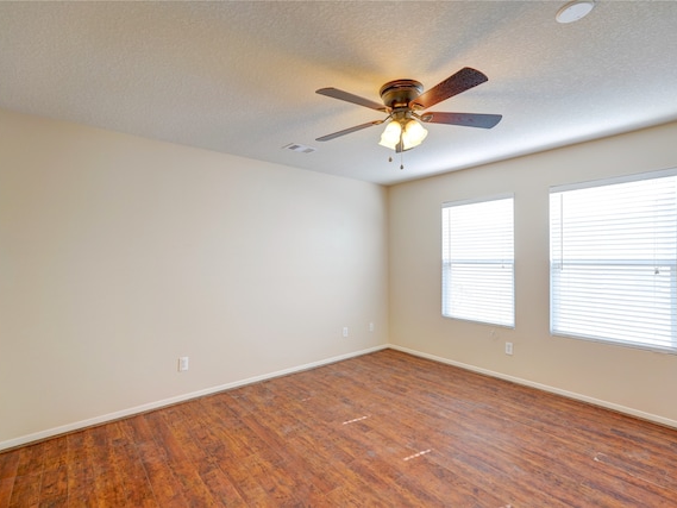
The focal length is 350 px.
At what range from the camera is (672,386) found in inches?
109

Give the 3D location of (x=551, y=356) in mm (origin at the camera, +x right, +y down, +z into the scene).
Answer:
(2178, 1046, 3507)

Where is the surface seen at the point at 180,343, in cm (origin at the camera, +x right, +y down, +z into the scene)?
(-154, 87, 340)

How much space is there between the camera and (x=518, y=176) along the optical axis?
378 centimetres

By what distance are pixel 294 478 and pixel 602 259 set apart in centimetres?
319

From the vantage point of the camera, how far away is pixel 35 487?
2.15 m

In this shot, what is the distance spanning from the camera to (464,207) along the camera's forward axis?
14.2 feet

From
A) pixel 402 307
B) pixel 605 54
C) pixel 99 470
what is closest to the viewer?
pixel 605 54

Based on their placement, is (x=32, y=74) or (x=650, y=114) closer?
(x=32, y=74)

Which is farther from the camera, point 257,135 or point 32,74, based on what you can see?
point 257,135

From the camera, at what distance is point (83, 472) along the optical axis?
2.29m

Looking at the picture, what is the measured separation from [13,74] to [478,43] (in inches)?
106

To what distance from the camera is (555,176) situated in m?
3.48

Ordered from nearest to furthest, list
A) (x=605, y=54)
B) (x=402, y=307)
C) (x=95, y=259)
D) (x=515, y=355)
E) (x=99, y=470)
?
(x=605, y=54)
(x=99, y=470)
(x=95, y=259)
(x=515, y=355)
(x=402, y=307)

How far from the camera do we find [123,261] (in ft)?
10.2

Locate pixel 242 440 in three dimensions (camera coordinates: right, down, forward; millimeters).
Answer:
(-737, 1431, 2667)

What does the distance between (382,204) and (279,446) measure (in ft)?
11.8

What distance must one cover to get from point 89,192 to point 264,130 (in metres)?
1.55

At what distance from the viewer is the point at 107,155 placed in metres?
3.02

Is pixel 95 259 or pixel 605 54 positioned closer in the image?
pixel 605 54

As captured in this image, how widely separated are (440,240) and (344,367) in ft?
6.76

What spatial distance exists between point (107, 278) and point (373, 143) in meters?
2.66

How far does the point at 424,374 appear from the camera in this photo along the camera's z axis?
4.09 meters
